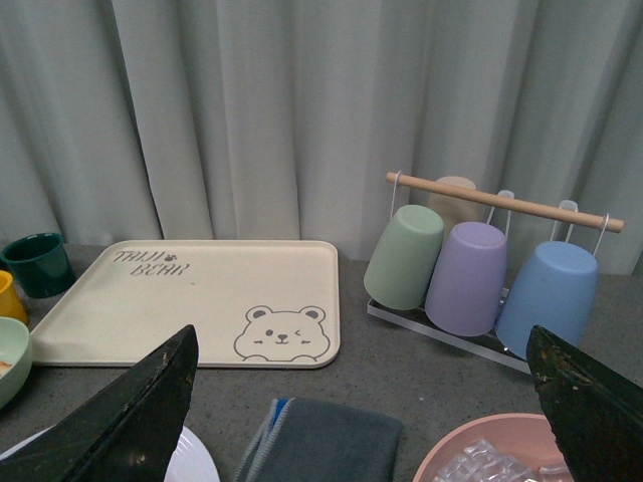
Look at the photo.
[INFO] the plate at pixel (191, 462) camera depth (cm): 34
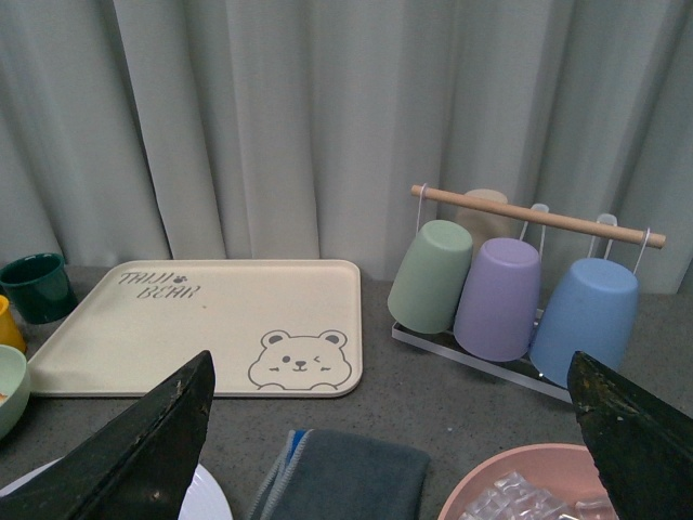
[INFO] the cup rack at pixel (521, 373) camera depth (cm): 47
